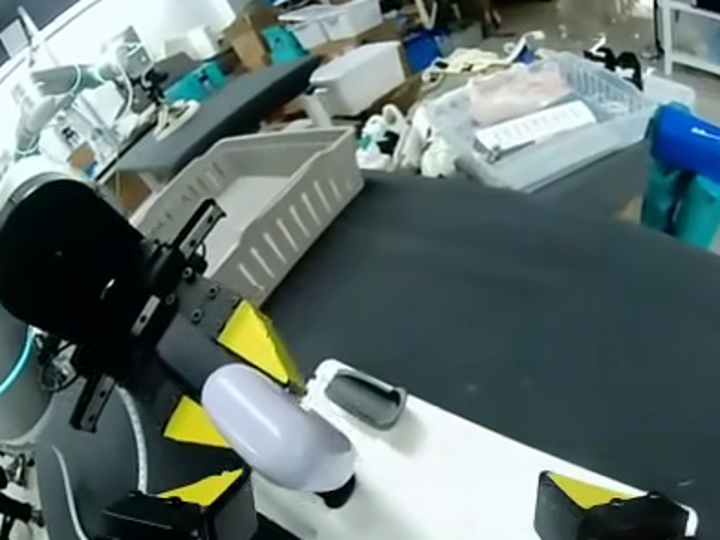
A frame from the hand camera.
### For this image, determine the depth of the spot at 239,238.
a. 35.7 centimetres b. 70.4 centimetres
a

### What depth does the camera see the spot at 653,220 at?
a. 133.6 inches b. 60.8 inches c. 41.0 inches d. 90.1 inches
c

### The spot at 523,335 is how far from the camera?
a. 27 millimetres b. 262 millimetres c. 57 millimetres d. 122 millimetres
b

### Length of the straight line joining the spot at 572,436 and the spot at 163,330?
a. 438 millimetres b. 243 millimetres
b

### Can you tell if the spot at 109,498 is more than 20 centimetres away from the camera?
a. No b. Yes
b

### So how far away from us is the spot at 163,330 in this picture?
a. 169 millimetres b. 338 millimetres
a

